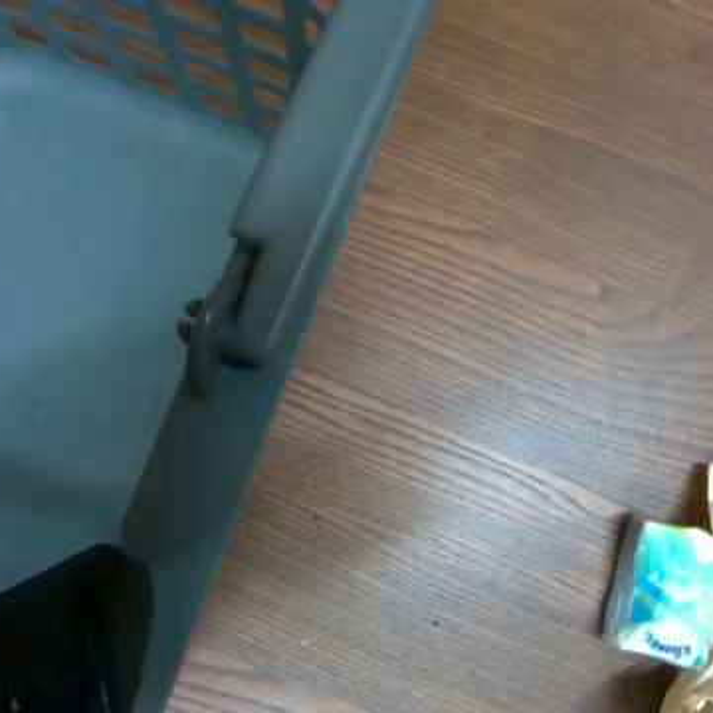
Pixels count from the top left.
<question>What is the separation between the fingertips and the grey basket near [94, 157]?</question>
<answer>Approx. 35.0 centimeters.</answer>
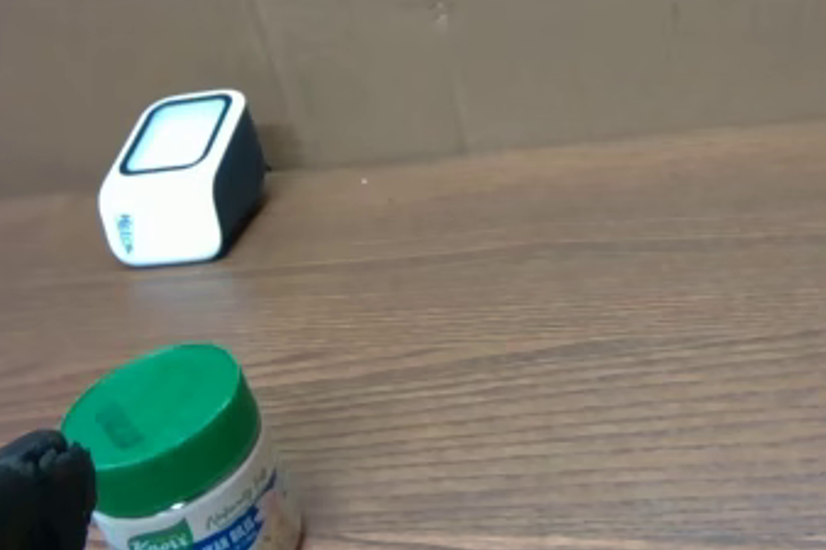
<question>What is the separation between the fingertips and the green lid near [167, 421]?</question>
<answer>Approx. 22.1 centimeters.</answer>
